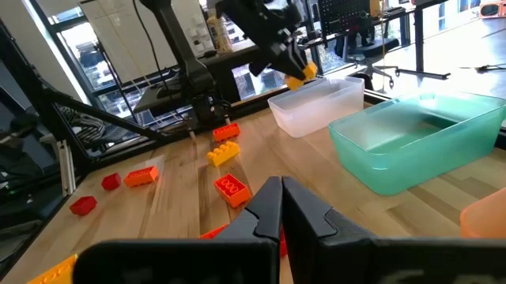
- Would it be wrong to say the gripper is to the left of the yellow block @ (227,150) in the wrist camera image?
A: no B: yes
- B
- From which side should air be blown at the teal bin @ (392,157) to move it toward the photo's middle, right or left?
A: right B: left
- A
